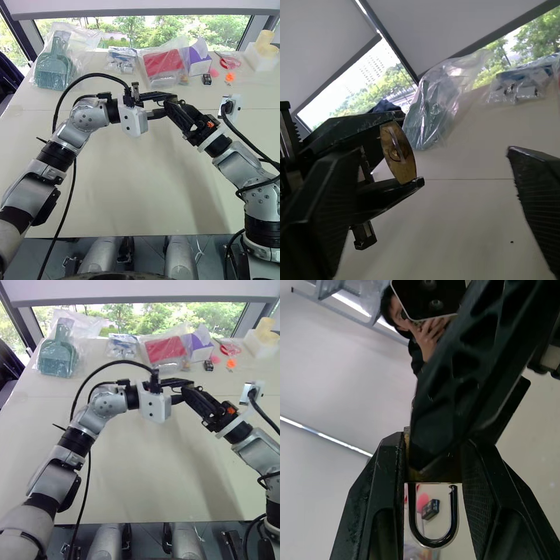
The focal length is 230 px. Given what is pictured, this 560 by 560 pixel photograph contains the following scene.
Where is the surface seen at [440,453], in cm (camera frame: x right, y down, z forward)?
(0.7, 1.2, 8.1)

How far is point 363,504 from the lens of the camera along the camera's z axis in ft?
0.196

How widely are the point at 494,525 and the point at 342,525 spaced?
0.132 feet

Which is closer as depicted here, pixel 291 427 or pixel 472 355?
pixel 472 355

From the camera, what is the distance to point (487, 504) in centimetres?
6.5

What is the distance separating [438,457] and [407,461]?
1.2 centimetres

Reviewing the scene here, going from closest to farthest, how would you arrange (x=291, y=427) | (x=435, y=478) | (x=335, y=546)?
(x=335, y=546) → (x=435, y=478) → (x=291, y=427)

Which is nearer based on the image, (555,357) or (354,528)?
(354,528)

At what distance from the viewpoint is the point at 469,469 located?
7.8 centimetres

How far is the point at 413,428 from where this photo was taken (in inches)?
3.21

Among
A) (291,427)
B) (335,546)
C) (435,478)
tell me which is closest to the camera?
(335,546)

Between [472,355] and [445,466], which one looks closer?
[472,355]

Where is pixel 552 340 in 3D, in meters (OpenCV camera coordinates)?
(0.057, -0.034, 0.101)

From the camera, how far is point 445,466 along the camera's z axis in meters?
0.084

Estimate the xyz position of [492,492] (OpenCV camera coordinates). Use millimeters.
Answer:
(20, 20, 63)

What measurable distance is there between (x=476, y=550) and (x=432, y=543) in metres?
0.038

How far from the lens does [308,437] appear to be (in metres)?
0.898

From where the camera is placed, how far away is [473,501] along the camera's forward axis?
0.077m

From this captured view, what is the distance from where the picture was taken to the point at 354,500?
0.061m

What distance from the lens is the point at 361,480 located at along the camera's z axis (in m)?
0.067

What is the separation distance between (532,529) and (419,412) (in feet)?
0.149

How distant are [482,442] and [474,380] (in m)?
0.024
